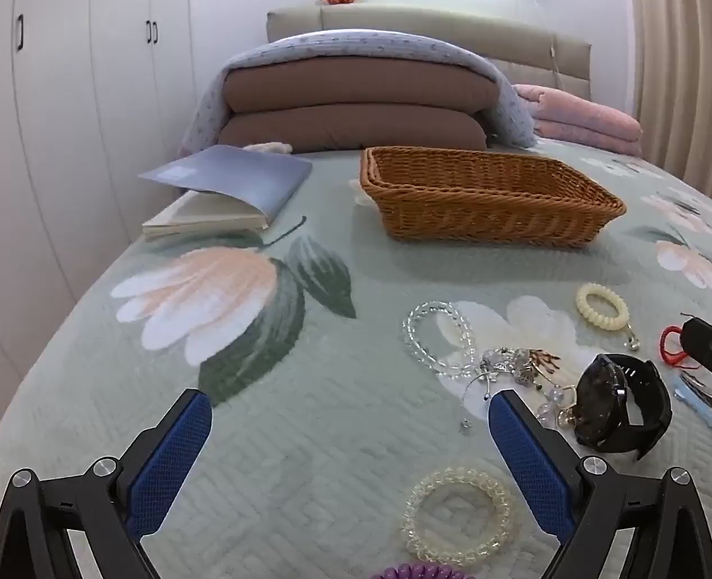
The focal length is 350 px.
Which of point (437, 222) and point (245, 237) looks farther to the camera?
point (245, 237)

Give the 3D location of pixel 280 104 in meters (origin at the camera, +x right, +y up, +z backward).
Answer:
(-0.161, 0.394, -0.652)

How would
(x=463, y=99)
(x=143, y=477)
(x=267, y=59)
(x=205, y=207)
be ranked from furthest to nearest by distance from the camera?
1. (x=463, y=99)
2. (x=267, y=59)
3. (x=205, y=207)
4. (x=143, y=477)

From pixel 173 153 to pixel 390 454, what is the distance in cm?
181.8

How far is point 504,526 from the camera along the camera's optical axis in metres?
0.116

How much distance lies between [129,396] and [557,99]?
1.544m

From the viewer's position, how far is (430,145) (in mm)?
709

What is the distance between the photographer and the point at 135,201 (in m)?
1.216

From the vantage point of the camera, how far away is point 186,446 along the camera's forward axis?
84 mm

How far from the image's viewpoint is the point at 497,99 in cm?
68.9

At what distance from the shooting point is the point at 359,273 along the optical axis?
28.4 centimetres

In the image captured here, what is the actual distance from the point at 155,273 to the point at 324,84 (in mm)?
541

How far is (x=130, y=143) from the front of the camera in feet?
3.680

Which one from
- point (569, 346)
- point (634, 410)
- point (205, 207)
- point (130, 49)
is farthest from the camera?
point (130, 49)

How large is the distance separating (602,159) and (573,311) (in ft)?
3.415

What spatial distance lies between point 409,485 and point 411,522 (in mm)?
19

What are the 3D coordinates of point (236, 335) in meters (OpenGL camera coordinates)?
(-0.081, -0.031, -0.225)

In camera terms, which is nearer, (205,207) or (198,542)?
(198,542)

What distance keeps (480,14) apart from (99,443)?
2147mm

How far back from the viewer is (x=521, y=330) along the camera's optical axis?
22.3cm

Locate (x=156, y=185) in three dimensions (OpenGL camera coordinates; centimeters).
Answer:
(-93.1, 48.9, -137.6)

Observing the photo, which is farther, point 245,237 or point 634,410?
point 245,237

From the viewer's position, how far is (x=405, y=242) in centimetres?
33.0
